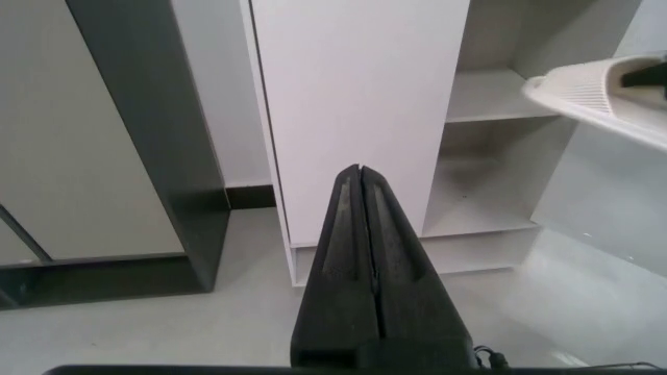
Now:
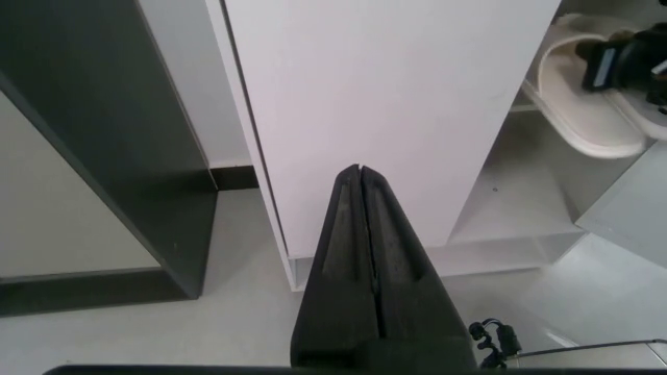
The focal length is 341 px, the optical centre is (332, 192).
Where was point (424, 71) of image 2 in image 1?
[384, 79]
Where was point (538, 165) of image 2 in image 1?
[499, 178]
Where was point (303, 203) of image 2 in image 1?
[303, 189]
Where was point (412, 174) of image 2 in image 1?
[385, 163]
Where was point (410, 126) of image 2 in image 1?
[379, 121]
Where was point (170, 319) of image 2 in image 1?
[185, 310]
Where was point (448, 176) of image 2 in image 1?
[413, 166]
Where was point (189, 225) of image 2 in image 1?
[207, 228]
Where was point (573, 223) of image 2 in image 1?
[528, 219]
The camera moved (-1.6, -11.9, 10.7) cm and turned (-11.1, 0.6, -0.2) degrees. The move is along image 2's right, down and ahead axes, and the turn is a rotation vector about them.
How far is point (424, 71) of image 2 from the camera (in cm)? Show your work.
Same point in image 1: (384, 79)
Lens distortion: small
Without the rotation = (384, 79) rotated by (11.1, -0.6, 0.2) degrees = (385, 0)
Parallax in y = 0 − 71 = -71 px
Pixels from centre = 0 − 192 = -192 px
Depth = (focal length × move down − pixels from centre × move ahead) ÷ parallax = (341 × (-11.9) − (-192) × 10.7) ÷ (-71) = (-4057.9 − (-2054.4)) ÷ (-71) = -2003.5 ÷ (-71) = 28.2 cm
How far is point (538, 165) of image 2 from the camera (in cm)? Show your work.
Same point in image 1: (499, 178)
Lens distortion: small
Without the rotation = (499, 178) rotated by (11.1, -0.6, 0.2) degrees = (499, 111)
Parallax in y = 111 − 165 = -54 px
Pixels from centre = 111 − 192 = -81 px
Depth = (focal length × move down − pixels from centre × move ahead) ÷ parallax = (341 × (-11.9) − (-81) × 10.7) ÷ (-54) = (-4057.9 − (-866.7)) ÷ (-54) = -3191.2 ÷ (-54) = 59.1 cm
